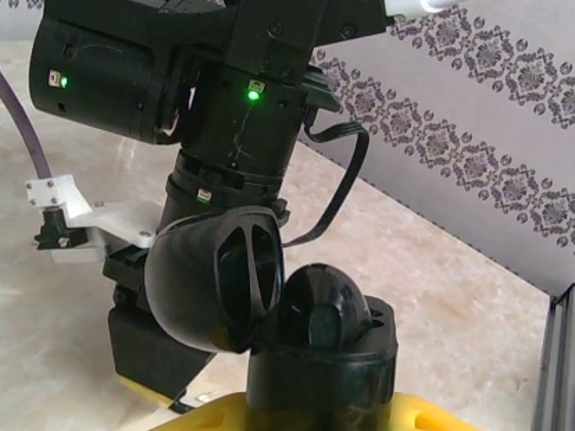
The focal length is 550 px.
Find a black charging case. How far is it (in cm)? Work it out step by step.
Location: (320, 427)
Edges: (247, 388), (389, 406)
Size in the image = sqrt((389 - 247)^2 + (406 - 388)^2) = 143 px
True size ≈ 1.9 cm
Depth = focal length * true size / size in the image = 550 * 1.9 / 143 = 7.3 cm
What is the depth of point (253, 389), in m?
0.074
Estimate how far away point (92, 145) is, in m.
0.540
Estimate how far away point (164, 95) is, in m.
0.252
